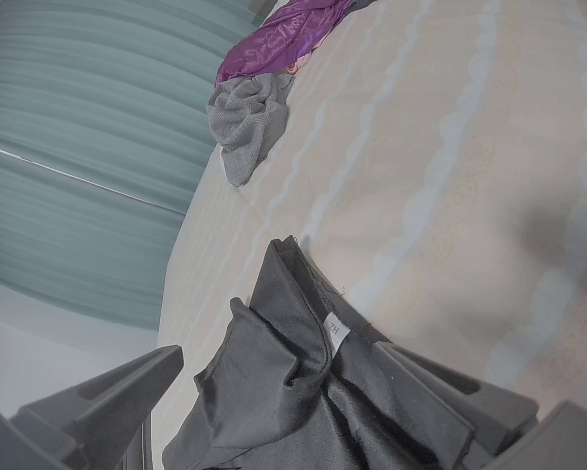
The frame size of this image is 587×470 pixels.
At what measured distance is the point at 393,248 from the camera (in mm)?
112

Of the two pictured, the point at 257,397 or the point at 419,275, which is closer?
the point at 419,275

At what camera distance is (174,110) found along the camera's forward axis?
46.07 inches

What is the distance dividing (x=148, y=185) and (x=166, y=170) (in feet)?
0.60

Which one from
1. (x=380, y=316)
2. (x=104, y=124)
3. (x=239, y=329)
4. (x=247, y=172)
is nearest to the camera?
(x=380, y=316)

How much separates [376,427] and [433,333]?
0.164ft

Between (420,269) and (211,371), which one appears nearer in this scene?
(420,269)

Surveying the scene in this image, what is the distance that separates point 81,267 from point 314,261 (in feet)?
7.70

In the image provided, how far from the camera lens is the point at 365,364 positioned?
9.7 centimetres

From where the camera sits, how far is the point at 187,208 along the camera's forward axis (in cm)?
155.6

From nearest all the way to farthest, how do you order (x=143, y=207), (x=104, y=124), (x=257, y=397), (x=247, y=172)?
(x=257, y=397) < (x=247, y=172) < (x=104, y=124) < (x=143, y=207)

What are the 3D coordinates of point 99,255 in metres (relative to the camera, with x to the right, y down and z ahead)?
(-1.745, 0.170, 1.402)

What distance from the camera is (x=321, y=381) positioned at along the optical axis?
100 mm

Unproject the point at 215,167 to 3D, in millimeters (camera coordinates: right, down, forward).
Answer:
(-316, -282, 801)

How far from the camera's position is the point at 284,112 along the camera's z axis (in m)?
0.30

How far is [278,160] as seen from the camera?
0.27 meters

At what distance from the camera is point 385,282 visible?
0.11 m

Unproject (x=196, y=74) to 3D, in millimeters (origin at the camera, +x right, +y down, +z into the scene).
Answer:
(-617, -1088, 1104)

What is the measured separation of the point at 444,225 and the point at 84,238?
220.7 centimetres

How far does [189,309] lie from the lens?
0.43 metres

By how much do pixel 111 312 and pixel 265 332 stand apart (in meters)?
2.65

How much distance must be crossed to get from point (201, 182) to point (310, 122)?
1030mm

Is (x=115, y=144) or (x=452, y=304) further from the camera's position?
(x=115, y=144)
